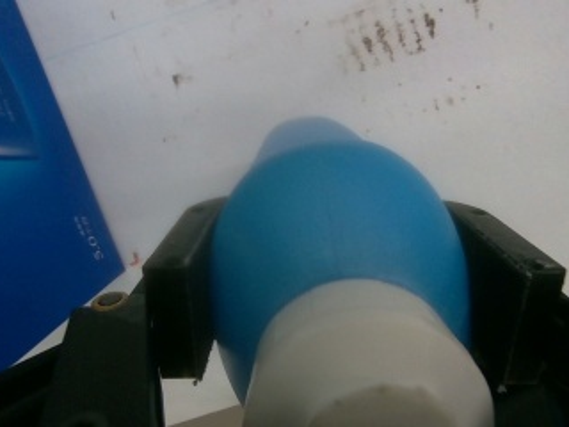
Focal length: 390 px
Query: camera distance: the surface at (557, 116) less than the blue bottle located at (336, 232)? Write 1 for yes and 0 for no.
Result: 0
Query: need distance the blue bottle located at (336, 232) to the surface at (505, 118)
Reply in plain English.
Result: That's roughly 0.267 m.
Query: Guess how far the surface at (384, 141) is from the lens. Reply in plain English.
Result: I'd estimate 0.281 m.
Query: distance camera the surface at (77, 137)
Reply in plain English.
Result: Somewhere near 0.277 m.
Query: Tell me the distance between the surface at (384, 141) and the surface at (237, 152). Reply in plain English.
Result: Close to 0.108 m.
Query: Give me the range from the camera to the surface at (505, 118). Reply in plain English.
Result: Its depth is about 0.279 m.
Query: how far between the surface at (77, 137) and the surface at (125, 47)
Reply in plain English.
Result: Just about 0.072 m.
